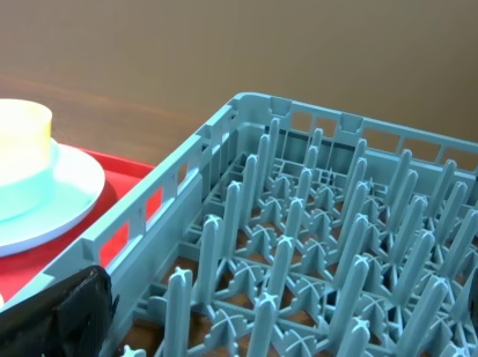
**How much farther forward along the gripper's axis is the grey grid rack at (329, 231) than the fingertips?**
approximately 24.1 centimeters

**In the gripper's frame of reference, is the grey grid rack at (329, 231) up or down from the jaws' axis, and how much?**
16.5 centimeters down

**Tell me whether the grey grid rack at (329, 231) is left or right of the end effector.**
right

